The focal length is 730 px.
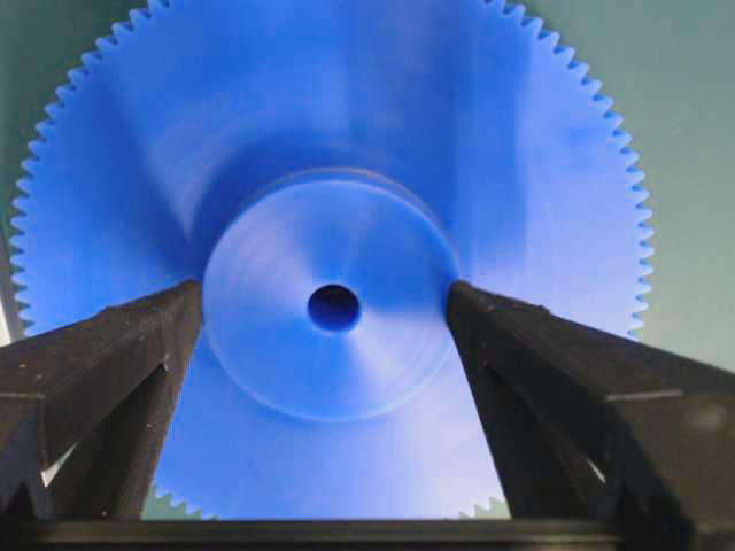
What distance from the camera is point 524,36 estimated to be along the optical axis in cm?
16.7

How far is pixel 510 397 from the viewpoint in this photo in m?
0.141

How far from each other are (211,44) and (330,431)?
4.12 inches

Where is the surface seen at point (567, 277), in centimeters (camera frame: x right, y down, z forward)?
(5.5, 0.2, 18.7)

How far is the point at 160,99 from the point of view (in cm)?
17.0

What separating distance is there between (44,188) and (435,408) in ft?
0.377

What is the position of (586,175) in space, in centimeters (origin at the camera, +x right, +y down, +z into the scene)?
(5.7, -2.3, 17.8)

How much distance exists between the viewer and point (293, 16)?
164 mm

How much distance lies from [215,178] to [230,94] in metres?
0.020

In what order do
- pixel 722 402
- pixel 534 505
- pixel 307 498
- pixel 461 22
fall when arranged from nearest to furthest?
pixel 722 402 < pixel 534 505 < pixel 461 22 < pixel 307 498

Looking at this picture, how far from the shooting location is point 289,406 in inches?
7.42

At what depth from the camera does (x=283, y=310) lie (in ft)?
0.589

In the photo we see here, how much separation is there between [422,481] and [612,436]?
11.8 cm

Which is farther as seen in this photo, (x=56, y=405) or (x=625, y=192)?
(x=625, y=192)

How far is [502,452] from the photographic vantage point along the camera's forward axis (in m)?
0.141

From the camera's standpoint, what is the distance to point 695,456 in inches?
3.51

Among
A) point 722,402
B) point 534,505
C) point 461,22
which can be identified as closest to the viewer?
point 722,402

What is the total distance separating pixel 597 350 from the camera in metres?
0.115

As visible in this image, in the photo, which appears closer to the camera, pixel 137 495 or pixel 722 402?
pixel 722 402

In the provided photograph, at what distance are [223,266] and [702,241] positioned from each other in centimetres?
12.4

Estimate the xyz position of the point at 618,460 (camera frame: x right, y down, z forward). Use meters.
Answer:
(0.034, 0.025, 0.094)

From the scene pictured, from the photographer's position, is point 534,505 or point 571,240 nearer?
point 534,505

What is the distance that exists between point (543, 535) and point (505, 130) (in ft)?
0.369
